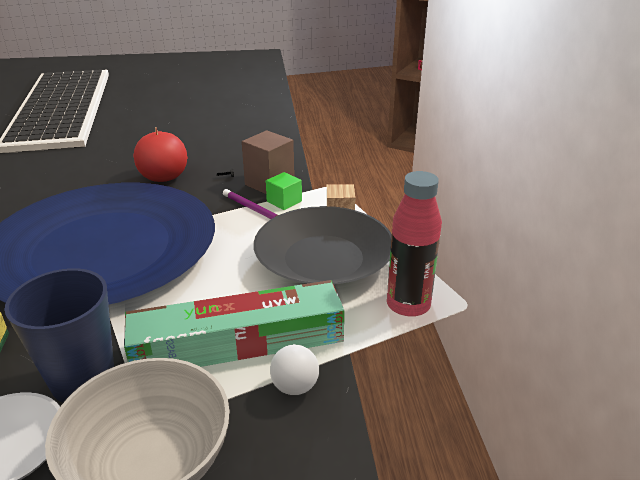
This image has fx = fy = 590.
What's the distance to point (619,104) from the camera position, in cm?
68.8 cm.

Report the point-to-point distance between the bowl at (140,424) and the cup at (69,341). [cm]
8.7 cm.

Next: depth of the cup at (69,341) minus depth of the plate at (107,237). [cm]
-25.1 cm.

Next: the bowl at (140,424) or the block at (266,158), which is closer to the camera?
The bowl.

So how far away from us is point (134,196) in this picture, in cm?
77.0 cm.

